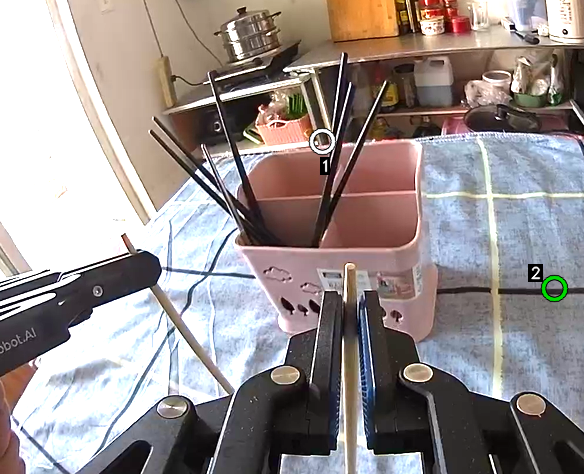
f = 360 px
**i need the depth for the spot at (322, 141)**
136.2 cm

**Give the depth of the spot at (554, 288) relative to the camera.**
26.3 cm

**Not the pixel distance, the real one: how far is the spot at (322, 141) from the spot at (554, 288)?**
118.2 cm

